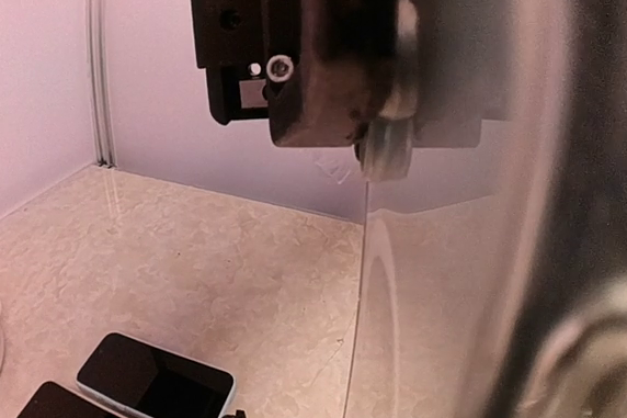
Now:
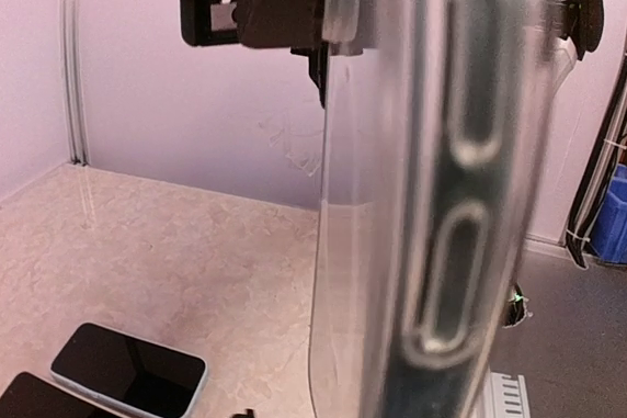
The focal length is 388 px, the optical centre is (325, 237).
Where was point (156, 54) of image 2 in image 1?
[184, 57]
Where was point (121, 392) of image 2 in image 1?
[147, 404]
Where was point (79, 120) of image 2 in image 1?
[106, 121]
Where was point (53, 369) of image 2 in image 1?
[78, 379]
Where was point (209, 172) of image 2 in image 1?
[238, 177]
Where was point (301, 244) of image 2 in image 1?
[331, 255]
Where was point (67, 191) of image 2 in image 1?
[93, 194]
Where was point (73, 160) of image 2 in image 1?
[100, 162]
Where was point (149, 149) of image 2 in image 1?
[177, 153]
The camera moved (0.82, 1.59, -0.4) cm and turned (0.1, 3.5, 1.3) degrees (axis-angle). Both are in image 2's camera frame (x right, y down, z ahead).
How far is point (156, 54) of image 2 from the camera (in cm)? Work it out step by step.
Match in image 1: (184, 57)
Lens distortion: too large to triangulate
Depth by eye ≈ 60.7 cm
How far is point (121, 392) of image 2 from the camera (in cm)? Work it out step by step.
Match in image 1: (147, 404)
Lens distortion: too large to triangulate
Depth by eye ≈ 28.3 cm
